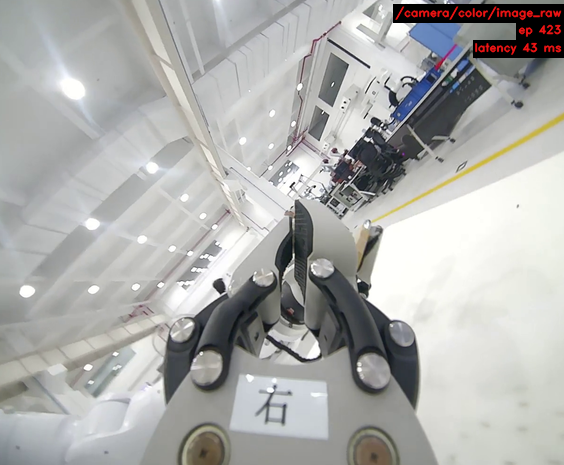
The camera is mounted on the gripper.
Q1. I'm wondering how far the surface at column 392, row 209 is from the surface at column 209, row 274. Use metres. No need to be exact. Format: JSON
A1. {"value_m": 4.4}

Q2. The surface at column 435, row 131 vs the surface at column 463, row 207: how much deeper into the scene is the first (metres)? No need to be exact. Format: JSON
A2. {"value_m": 2.1}

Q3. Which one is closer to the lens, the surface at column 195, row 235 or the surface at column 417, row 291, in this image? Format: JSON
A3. {"value": "surface at column 417, row 291"}

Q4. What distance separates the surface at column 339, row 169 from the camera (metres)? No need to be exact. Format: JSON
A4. {"value_m": 4.6}

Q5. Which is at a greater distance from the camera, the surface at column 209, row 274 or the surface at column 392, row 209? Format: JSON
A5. {"value": "surface at column 209, row 274"}

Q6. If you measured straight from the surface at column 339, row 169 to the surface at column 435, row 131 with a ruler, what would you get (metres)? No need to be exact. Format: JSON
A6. {"value_m": 2.2}

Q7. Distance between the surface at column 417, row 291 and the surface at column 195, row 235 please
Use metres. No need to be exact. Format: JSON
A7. {"value_m": 5.9}

